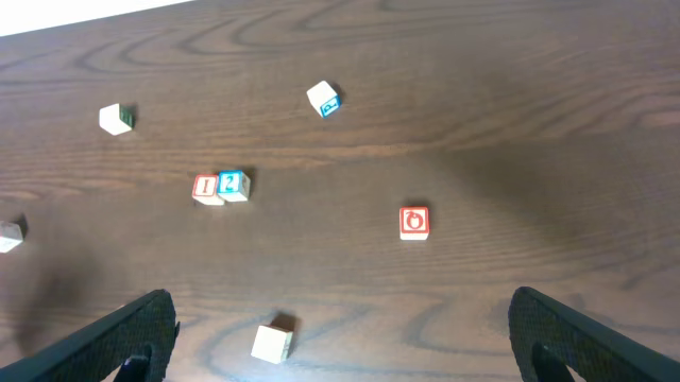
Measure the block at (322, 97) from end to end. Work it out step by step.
True size ≈ 4.0 cm
Opposite edges: (314, 86), (333, 111)
Size in the image = sqrt((333 - 314)^2 + (111 - 86)^2) = 31 px
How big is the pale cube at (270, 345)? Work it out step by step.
True size ≈ 3.4 cm
Opposite edges: (267, 361), (276, 327)
Size in the image = sqrt((276 - 267)^2 + (361 - 327)^2) = 35 px
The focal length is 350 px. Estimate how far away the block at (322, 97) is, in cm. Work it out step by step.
Distance from the camera = focal length * true size / size in the image = 350 * 4.0 / 31 = 45.2 cm
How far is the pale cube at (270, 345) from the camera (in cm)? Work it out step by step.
Distance from the camera = focal length * true size / size in the image = 350 * 3.4 / 35 = 34.0 cm
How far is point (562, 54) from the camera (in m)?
0.449
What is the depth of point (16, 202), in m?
0.508
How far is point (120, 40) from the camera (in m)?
0.594
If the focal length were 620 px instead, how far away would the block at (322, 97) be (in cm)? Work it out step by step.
Distance from the camera = focal length * true size / size in the image = 620 * 4.0 / 31 = 80.0 cm
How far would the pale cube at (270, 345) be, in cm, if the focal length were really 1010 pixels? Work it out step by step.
Distance from the camera = focal length * true size / size in the image = 1010 * 3.4 / 35 = 98.1 cm
